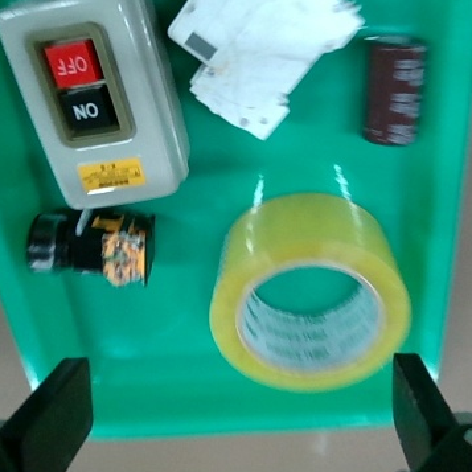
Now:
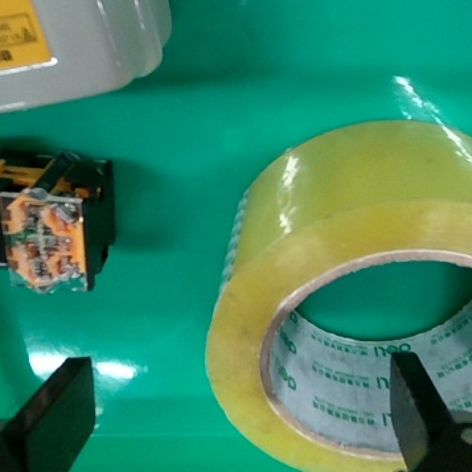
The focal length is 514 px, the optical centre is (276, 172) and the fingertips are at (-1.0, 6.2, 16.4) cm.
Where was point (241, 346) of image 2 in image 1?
[227, 311]
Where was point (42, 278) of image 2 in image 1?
[120, 280]
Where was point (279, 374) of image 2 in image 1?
[247, 329]
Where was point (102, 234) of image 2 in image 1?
[150, 255]
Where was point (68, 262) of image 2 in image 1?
[135, 271]
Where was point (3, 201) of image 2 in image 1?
[104, 240]
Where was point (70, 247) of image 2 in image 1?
[137, 263]
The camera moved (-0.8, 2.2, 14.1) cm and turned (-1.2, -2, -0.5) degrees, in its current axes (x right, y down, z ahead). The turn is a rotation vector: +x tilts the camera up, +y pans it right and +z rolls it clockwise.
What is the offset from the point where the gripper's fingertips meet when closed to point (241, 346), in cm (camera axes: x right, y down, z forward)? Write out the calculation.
In image 1: (227, 311)
Lens distortion: small
Corrected for the turn = (227, 311) rotated by (1.2, 2, 0.5) degrees = (244, 299)
Disparity in y = 299 - 346 = -47 px
Pixels from centre = 299 - 172 = 127 px
Depth = (focal length * move down - pixels from centre * move ahead) / disparity = (514 * 2.2 - 127 * 14.1) / (-47) = (1130.8 - 1790.7) / (-47) = -659.9 / (-47) = 14.0 cm
Right of the camera = (x - centre x) * depth / focal length = (241 - 276) * 14.0 / 514 = -1.0 cm
Down from the camera = (y - centre y) * depth / focal length = (346 - 172) * 14.0 / 514 = 4.7 cm
Offset = (right, down, depth) - fingertips = (-1.0, 4.7, 14.0) - (-1.0, 6.2, 16.4) = (0.0, -1.5, -2.4) cm
Between the fingers? maybe
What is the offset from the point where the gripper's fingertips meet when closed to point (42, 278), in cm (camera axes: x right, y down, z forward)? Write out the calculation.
In image 1: (120, 280)
Lens distortion: small
Corrected for the turn = (120, 280) rotated by (1.2, 2, 0.5) degrees = (139, 267)
Disparity in x = 139 - 42 = 97 px
Pixels from centre = 139 - 276 = -137 px
Depth = (focal length * move right - pixels from centre * move ahead) / disparity = (514 * (-0.8) - (-137) * 14.1) / 97 = (-411.2 - (-1931.7)) / 97 = 1520.5 / 97 = 15.7 cm
Right of the camera = (x - centre x) * depth / focal length = (42 - 276) * 15.7 / 514 = -7.1 cm
Down from the camera = (y - centre y) * depth / focal length = (278 - 172) * 15.7 / 514 = 3.2 cm
Offset = (right, down, depth) - fingertips = (-7.1, 3.2, 15.7) - (-1.0, 6.2, 16.4) = (-6.1, -3.0, -0.7) cm
Between the fingers? no
